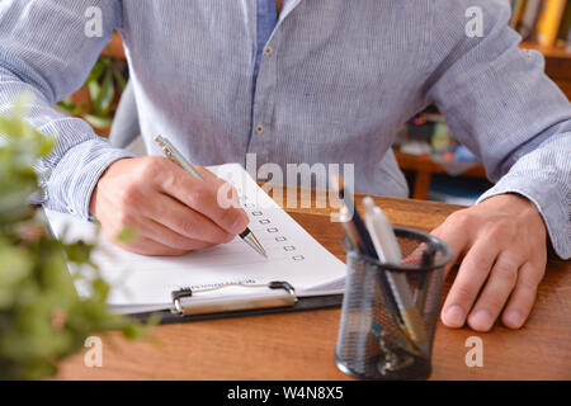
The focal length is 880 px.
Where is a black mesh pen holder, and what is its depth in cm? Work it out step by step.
Location: (392, 310)
Edge pixels: (368, 378), (418, 231)
Apparent size = √((418 − 368)² + (378 − 231)²) = 155 px
Physical size ≈ 10.7 cm
Distance from the camera = focal length × physical size / apparent size = 880 × 10.7 / 155 = 60.7 cm
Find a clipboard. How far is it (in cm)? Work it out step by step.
Location: (241, 303)
Edge pixels: (130, 314), (340, 296)
Apparent size = √((340 − 130)² + (314 − 296)²) = 211 px
Physical size ≈ 16.3 cm
Distance from the camera = focal length × physical size / apparent size = 880 × 16.3 / 211 = 68.0 cm
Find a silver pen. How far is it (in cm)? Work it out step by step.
Location: (193, 171)
Edge pixels: (157, 136), (267, 256)
Apparent size = √((267 − 157)² + (256 − 136)²) = 163 px
Physical size ≈ 14.5 cm
Distance from the camera = focal length × physical size / apparent size = 880 × 14.5 / 163 = 78.3 cm
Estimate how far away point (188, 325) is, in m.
0.655
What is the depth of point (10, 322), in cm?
43.4
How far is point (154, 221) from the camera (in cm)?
73.1
